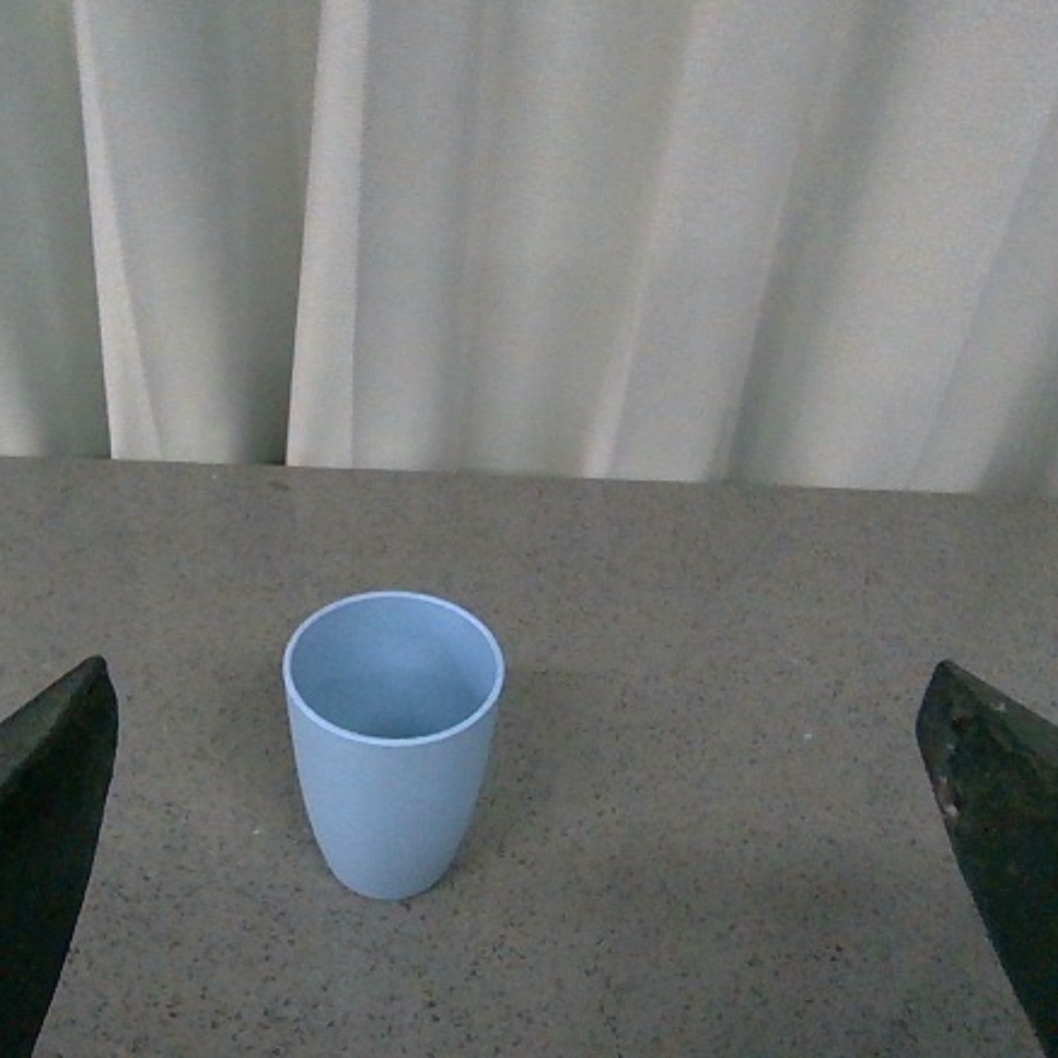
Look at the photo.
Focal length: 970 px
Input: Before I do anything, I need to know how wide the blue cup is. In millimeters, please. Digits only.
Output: 69
